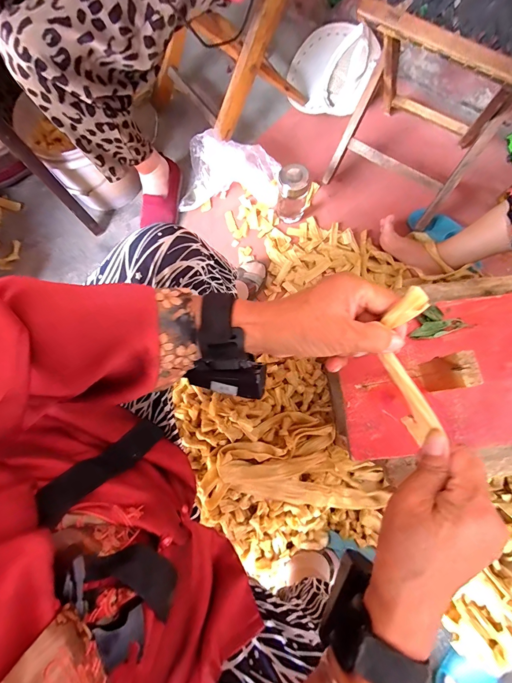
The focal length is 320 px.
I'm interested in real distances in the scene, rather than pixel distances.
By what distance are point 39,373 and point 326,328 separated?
216mm

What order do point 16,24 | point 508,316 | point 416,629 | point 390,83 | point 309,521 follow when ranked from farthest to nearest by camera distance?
point 390,83 → point 309,521 → point 16,24 → point 508,316 → point 416,629

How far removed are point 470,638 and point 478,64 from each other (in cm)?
101.8

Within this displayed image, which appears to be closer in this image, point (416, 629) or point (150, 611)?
point (416, 629)

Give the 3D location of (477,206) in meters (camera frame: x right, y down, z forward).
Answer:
(0.614, -0.375, 0.881)

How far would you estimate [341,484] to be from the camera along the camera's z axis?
0.70 meters

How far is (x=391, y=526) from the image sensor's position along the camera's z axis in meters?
0.22

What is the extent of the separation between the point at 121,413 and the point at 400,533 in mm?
309

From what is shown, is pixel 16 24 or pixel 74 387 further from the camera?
pixel 16 24

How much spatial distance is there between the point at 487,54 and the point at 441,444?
65.1 centimetres

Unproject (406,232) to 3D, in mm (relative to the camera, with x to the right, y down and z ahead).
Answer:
(427, -307, 898)

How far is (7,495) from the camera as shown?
8.33 inches

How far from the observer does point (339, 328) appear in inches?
9.19

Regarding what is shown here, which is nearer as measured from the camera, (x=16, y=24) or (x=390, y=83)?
(x=16, y=24)

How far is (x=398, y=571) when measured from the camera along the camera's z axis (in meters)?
0.21

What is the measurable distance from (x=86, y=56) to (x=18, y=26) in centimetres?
8.5

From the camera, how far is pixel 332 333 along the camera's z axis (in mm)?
235

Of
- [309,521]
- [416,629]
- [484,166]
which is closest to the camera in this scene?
[416,629]

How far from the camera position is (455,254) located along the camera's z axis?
73.9 centimetres

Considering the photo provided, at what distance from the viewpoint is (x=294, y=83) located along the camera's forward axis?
985 mm

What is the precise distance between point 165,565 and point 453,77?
130.5 cm

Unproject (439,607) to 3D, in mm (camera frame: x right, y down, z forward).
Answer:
(120, 174, 208)

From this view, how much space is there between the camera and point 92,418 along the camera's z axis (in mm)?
356
